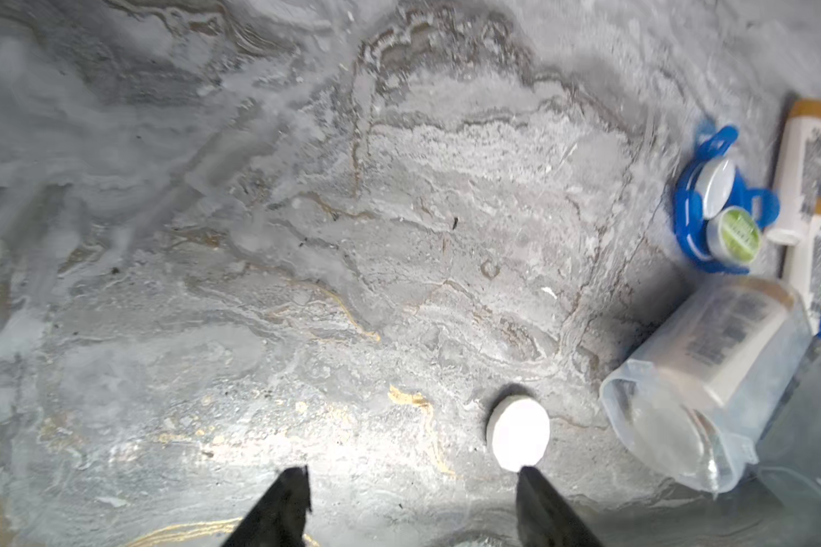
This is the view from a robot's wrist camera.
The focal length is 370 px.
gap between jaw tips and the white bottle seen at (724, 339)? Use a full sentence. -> The distance from the fingertips to the white bottle seen at (724, 339) is 23.0 centimetres.
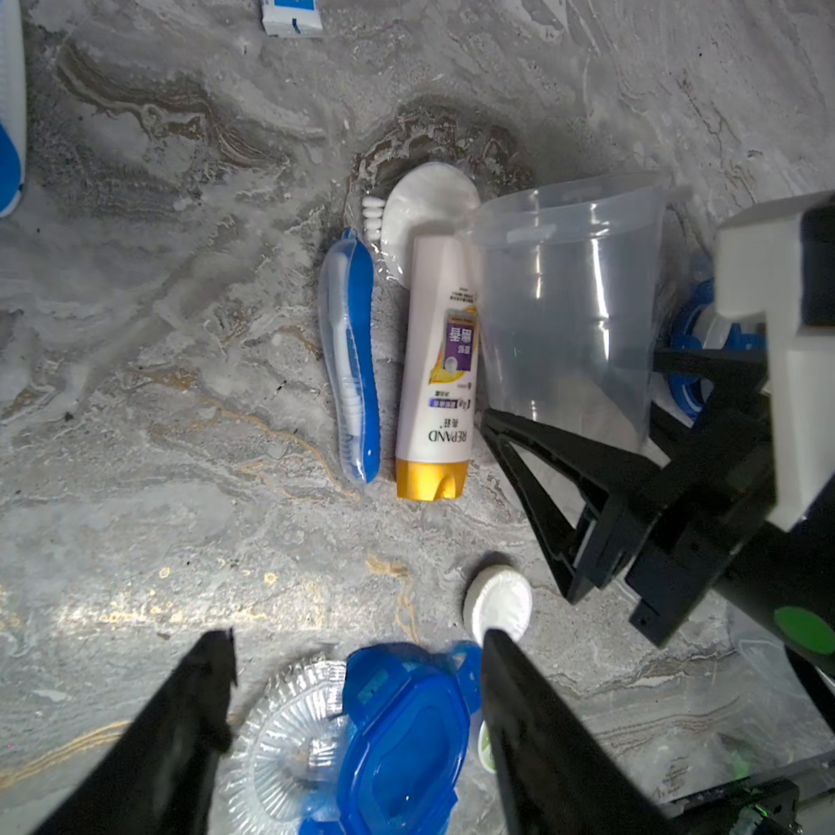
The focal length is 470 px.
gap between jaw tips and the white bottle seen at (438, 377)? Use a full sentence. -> The distance from the fingertips to the white bottle seen at (438, 377) is 14.6 centimetres.
